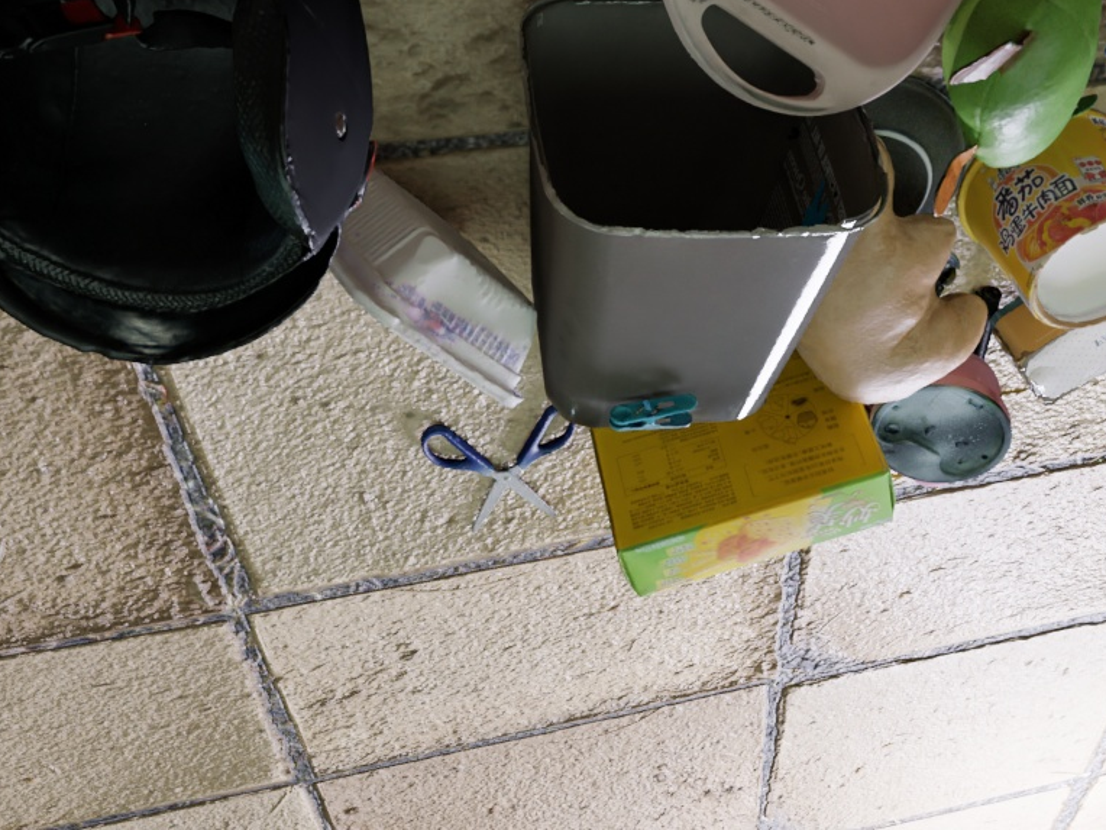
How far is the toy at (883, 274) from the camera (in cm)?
94.2
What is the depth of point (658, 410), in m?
0.822
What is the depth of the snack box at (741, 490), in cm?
102.9
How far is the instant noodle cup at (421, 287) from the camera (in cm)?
82.4
